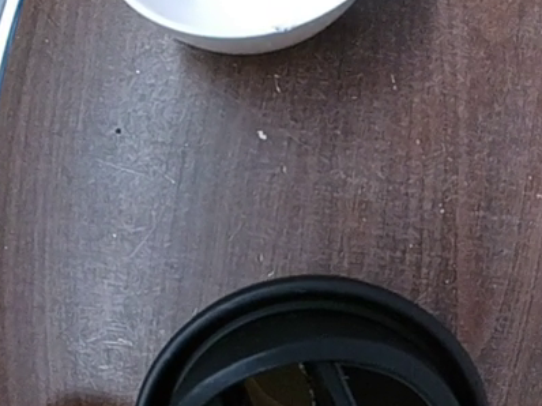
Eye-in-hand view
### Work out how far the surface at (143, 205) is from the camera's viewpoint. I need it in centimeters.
Looking through the camera, the surface at (143, 205) is about 22.0 cm away.

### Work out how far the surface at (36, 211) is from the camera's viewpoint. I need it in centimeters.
The z-distance from the camera to the surface at (36, 211) is 22.3 cm.

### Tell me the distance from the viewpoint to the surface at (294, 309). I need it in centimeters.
Looking through the camera, the surface at (294, 309) is about 10.1 cm away.

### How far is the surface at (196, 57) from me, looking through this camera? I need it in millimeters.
The range from the camera to the surface at (196, 57) is 223 mm.

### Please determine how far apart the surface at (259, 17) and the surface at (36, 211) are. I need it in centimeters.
A string stretched from the surface at (259, 17) to the surface at (36, 211) would measure 15.0 cm.

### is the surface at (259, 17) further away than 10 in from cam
no

